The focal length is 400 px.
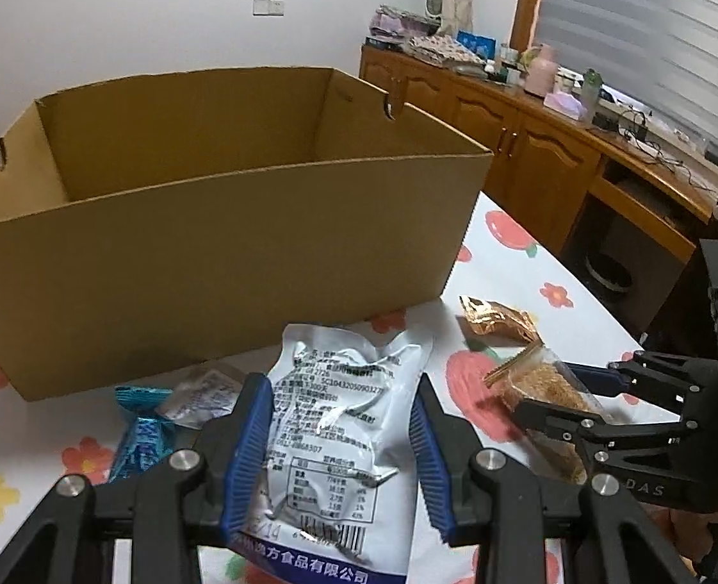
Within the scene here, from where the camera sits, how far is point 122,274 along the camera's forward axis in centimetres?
15.3

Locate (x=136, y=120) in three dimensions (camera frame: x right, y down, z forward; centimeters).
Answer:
(-20.4, -15.9, 29.6)

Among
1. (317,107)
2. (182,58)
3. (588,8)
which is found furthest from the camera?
(182,58)

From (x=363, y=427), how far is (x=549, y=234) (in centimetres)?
146.0

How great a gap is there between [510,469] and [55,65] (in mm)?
2145

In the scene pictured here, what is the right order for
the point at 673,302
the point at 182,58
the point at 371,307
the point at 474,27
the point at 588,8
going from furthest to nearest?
the point at 474,27
the point at 182,58
the point at 588,8
the point at 673,302
the point at 371,307

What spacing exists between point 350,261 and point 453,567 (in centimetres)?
17.4

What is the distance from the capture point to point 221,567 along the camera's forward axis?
0.452 feet

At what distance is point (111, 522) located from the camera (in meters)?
0.060

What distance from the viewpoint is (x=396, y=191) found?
20.2 centimetres

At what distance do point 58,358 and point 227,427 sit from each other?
0.143m

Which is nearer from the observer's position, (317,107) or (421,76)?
(317,107)

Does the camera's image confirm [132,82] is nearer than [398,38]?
Yes

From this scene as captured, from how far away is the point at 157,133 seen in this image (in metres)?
0.316

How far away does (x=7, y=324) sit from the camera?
132 mm

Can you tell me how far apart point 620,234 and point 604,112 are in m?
0.528

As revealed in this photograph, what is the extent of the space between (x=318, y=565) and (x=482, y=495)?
49 millimetres

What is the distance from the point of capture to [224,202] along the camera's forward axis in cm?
15.6

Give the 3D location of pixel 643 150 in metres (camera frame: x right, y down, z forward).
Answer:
(1.089, -0.525, 1.134)

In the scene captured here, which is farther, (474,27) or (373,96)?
(474,27)

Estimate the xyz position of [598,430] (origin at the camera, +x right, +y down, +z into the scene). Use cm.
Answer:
(12.0, 6.9, 16.1)

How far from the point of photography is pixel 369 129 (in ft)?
1.065

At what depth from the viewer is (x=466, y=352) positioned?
266 mm
